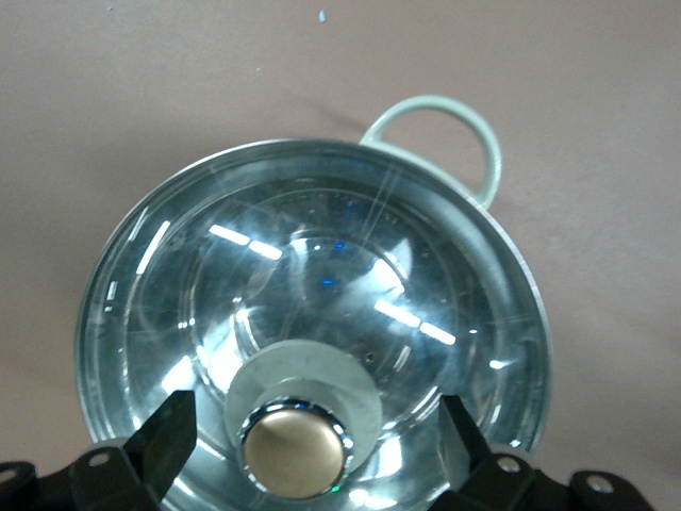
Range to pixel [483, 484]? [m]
0.096 m

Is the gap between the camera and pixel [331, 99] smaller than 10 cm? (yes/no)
no

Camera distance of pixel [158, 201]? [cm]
19.4 cm

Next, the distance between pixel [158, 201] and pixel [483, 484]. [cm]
17.5 cm

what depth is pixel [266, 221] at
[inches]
10.3 in

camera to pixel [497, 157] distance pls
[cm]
31.2 cm

